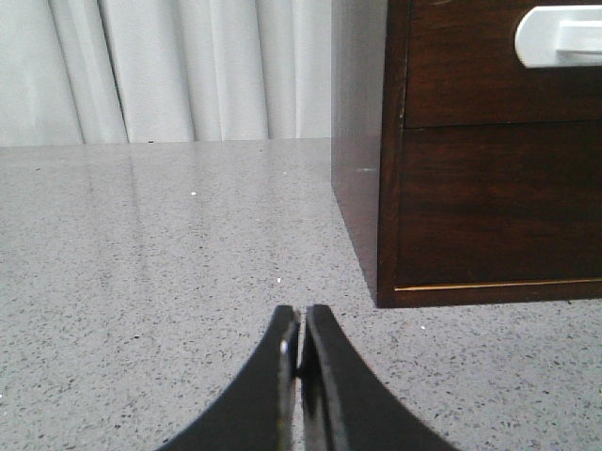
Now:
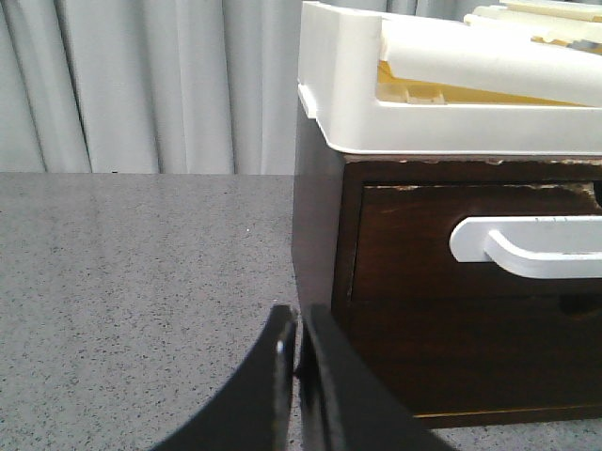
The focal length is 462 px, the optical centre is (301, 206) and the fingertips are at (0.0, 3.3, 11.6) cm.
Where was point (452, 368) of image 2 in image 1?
[525, 220]
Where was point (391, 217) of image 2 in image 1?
[446, 11]
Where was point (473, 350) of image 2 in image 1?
[549, 194]
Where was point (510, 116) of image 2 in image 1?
out of view
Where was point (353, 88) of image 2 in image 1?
out of view
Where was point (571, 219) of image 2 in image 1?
out of view
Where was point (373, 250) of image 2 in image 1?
[427, 57]
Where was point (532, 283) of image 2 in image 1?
out of view
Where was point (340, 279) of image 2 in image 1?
[390, 98]
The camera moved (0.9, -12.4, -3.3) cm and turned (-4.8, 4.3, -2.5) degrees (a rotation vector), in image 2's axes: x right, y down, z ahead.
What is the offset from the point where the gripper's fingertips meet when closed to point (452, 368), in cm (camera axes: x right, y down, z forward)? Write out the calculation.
In image 1: (525, 220)
Lens distortion: small
Without the rotation = (525, 220) rotated by (4.8, -4.3, 2.5) degrees = (484, 190)
Disparity in y = 190 - 368 = -178 px
Pixels from centre = 190 - 206 = -16 px
Depth = (focal length × move down - pixels from centre × move ahead) / disparity = (462 × (-12.4) - (-16) × (-3.3)) / (-178) = (-5728.8 - 52.8) / (-178) = -5781.6 / (-178) = 32.5 cm
Right of the camera ≈ 10.5 cm
Down from the camera ≈ 11.3 cm
From the fingertips = (right, down, depth) - fingertips = (10.5, 11.3, 32.5) - (0.0, 3.3, 11.6) = (10.5, 8.0, 20.9) cm
Between the fingers? no
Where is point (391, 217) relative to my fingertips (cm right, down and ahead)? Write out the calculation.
In image 1: (446, 11)
Lens distortion: small
Without the rotation = (446, 11) rotated by (4.8, -4.3, 2.5) degrees = (423, -26)
Disparity in y = -26 - 217 = -243 px
Pixels from centre = -26 - 206 = -232 px
Depth = (focal length × move down - pixels from centre × move ahead) / disparity = (462 × (-12.4) - (-232) × (-3.3)) / (-243) = (-5728.8 - 765.6) / (-243) = -6494.4 / (-243) = 26.7 cm
Right of the camera = (x - centre x) × depth / focal length = (391 - 301) × 26.7 / 462 = 5.2 cm
Down from the camera = (y - centre y) × depth / focal length = (217 - 206) × 26.7 / 462 = 0.6 cm
From the fingertips = (right, down, depth) - fingertips = (5.2, 0.6, 26.7) - (0.0, 3.3, 11.6) = (5.2, -2.7, 15.1) cm
Between the fingers? no
